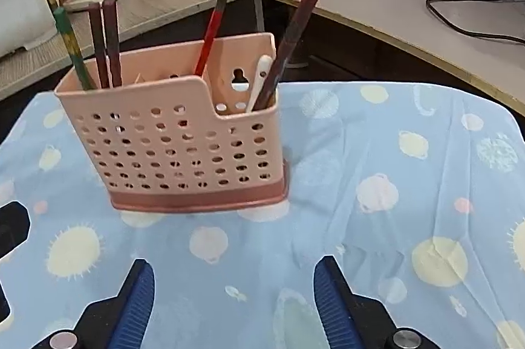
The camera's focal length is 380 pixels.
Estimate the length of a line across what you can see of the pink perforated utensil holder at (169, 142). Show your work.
Actual size ≈ 15.8 cm
Opposite edges: (162, 46), (182, 212)
Size in pixels = √((182 − 162)² + (212 − 46)²) = 167 px
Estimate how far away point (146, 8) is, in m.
0.68
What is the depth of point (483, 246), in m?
0.27
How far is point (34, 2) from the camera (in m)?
0.57
